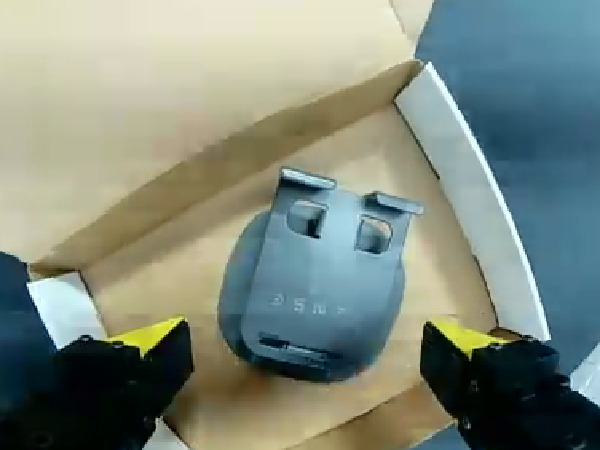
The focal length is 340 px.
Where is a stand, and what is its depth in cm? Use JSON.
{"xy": [310, 286], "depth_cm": 12.9}
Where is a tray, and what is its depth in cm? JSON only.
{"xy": [457, 187], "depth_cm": 14.4}
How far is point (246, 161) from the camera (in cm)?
13.5
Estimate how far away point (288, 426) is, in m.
0.14
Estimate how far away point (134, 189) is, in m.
0.11
